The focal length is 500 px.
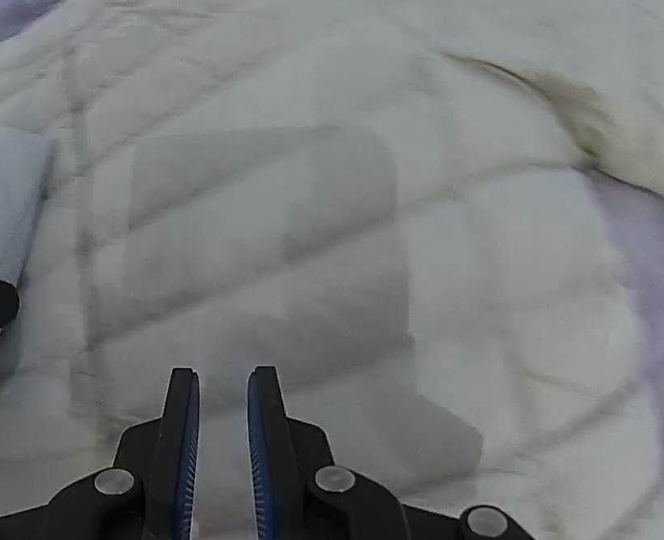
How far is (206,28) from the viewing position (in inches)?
8.00

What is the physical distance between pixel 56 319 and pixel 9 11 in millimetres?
277

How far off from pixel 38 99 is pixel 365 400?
23.2 cm

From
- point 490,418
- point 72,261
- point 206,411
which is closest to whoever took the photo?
point 490,418

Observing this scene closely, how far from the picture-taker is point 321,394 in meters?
0.151

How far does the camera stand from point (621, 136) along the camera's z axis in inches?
5.87

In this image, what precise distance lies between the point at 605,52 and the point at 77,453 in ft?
0.819

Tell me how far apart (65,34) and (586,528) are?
0.341m

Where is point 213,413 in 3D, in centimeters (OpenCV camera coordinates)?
(-3.8, 4.8, 15.8)

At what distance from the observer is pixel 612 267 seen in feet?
0.474

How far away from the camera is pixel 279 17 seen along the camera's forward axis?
0.628 feet

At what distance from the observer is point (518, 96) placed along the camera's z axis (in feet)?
0.521

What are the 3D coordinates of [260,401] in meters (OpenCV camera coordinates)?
(-0.014, 0.027, 0.101)

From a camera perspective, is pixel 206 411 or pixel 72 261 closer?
pixel 206 411

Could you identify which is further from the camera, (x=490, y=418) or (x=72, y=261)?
(x=72, y=261)

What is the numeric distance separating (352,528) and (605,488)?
0.105 metres

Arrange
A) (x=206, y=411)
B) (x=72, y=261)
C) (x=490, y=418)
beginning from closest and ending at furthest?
(x=490, y=418) → (x=206, y=411) → (x=72, y=261)

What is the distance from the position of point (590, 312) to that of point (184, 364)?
0.441ft

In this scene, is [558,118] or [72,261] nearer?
[558,118]

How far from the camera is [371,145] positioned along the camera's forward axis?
0.166 m

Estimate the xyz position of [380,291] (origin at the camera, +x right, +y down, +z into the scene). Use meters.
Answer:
(0.015, 0.006, 0.154)

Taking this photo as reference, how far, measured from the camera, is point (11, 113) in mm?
233

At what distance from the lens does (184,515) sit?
74 millimetres
